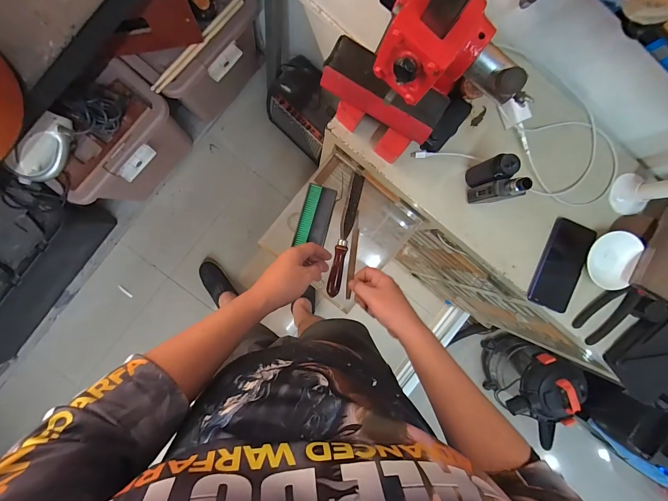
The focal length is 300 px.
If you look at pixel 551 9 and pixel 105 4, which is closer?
pixel 551 9

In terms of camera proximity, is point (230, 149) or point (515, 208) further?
point (230, 149)

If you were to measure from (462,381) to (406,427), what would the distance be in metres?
0.20

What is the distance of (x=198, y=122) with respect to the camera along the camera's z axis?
4.310 feet

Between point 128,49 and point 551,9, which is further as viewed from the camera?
point 128,49

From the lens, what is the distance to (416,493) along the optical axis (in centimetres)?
20.8

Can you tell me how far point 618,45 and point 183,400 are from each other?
80.7cm

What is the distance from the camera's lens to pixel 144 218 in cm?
133.1

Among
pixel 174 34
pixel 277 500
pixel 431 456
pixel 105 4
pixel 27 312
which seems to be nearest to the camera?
pixel 277 500

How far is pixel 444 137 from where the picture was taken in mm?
531

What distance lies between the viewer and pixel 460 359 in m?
1.66

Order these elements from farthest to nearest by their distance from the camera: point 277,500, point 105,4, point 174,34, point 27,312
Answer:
1. point 27,312
2. point 174,34
3. point 105,4
4. point 277,500

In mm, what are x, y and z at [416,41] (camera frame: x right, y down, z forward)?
(71, -179, 260)

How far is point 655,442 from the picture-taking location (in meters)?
1.18

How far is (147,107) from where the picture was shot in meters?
0.94

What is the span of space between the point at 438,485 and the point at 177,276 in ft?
4.49

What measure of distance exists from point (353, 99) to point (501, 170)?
9.79 inches

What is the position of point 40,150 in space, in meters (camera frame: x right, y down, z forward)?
(-0.825, -0.281, 0.853)

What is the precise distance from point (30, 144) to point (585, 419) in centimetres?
235.5

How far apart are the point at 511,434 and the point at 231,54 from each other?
4.100 feet

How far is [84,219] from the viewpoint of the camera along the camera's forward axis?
4.007ft

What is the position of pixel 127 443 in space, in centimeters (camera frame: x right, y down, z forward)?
(-20.4, 19.0, 30.0)

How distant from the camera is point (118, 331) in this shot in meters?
1.28
